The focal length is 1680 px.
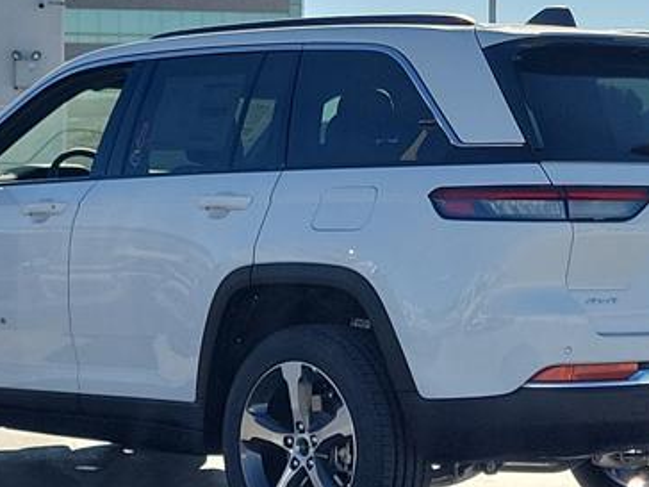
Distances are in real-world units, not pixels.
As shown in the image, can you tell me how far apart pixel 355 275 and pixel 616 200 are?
901 mm

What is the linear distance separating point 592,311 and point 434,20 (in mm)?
1300

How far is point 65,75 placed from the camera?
23.3 feet

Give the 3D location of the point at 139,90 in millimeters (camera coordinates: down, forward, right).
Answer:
(-618, 6759, -744)

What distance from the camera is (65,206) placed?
6.74m

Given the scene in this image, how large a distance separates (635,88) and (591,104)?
11.9 inches

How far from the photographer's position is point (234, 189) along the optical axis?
614cm

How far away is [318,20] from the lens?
636cm

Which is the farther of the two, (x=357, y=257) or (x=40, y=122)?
(x=40, y=122)

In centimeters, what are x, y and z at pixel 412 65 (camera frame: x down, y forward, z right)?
(-62, 584, 31)

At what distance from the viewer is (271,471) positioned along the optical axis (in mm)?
6127

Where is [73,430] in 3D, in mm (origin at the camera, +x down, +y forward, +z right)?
(757, 6758, -1013)

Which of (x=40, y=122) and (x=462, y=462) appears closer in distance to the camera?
(x=462, y=462)

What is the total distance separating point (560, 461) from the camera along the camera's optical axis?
5757mm

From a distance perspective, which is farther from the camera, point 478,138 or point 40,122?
point 40,122

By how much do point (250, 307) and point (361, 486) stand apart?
882mm

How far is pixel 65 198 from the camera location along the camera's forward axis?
6.76 m

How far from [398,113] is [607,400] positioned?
1252 millimetres

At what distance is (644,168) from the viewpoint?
5.49 metres

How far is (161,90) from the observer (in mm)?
6698

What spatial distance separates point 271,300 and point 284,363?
311mm
